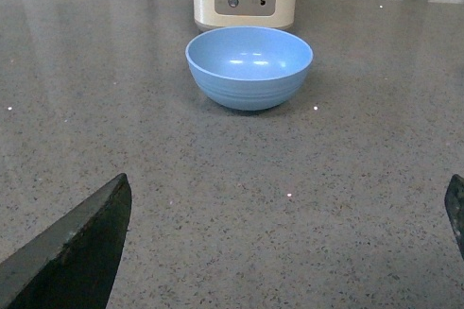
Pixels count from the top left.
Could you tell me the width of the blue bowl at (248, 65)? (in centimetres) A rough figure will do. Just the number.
12
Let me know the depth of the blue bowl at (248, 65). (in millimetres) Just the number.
468
